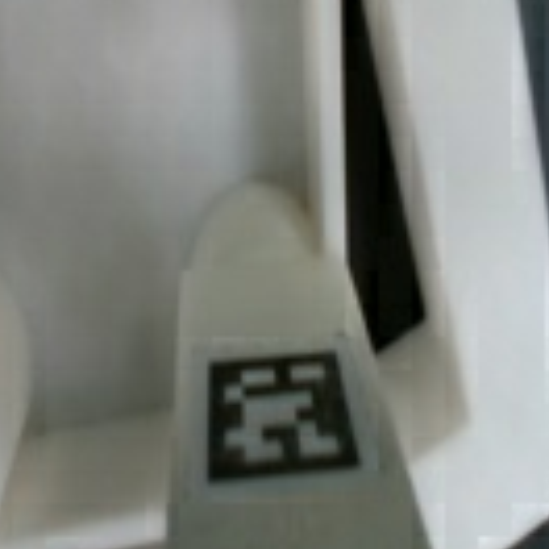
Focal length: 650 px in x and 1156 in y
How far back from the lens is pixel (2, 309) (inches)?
Around 5.7 inches.
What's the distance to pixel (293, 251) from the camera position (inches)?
Around 4.4 inches.
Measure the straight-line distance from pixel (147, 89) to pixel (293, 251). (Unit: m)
Around 0.048 meters.
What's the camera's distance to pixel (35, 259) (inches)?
Around 5.8 inches.
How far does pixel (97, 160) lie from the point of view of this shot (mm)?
Around 145 millimeters.
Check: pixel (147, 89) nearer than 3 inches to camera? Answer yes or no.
No.
